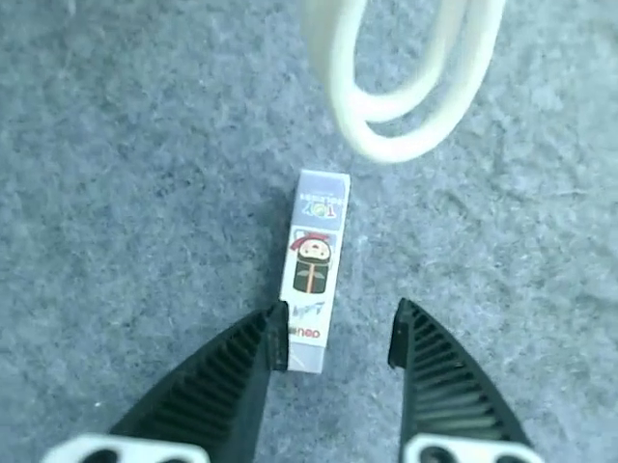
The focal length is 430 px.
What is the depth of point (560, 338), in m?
0.145
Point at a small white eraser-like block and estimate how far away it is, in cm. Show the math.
Location: (323, 192)
Opposite edges: (296, 370), (325, 172)
Size in the image = √((325 - 296)² + (370 - 172)²) = 200 px
True size ≈ 5.9 cm
Depth = focal length · true size / size in the image = 430 · 5.9 / 200 = 12.7 cm
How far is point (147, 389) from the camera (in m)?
0.139
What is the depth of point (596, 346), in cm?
14.5
